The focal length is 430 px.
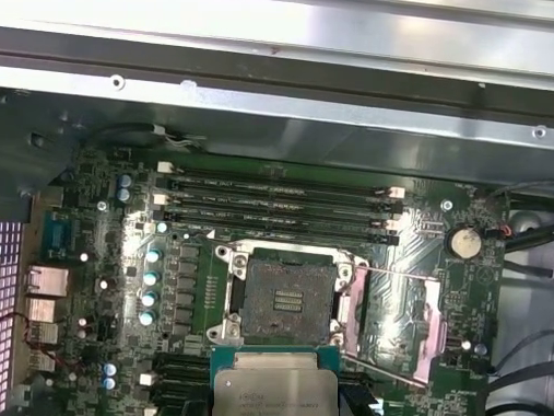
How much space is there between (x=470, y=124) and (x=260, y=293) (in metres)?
0.178

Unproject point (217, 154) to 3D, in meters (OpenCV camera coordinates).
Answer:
(-0.039, -0.035, 0.287)

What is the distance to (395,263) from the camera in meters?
0.296

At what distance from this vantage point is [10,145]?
0.176 metres

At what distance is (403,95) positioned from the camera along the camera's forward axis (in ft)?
0.475

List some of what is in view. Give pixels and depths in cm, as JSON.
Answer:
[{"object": "empty socket", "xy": [282, 296], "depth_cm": 28.7}, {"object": "cpu", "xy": [275, 409], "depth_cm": 14.5}]

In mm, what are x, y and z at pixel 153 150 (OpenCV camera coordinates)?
(-82, -38, 286)

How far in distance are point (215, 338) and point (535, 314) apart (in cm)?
23.0

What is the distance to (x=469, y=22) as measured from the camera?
13.14 inches

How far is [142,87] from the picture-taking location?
0.139 meters

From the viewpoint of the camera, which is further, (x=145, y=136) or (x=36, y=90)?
(x=145, y=136)

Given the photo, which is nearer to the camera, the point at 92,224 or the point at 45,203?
the point at 45,203

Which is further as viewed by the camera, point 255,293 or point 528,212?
point 528,212

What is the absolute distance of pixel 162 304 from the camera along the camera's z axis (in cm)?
28.2

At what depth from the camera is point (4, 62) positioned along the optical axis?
135mm

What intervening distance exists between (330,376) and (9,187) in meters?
0.170

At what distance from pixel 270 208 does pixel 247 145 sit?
0.199 feet

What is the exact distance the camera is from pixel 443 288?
11.75 inches
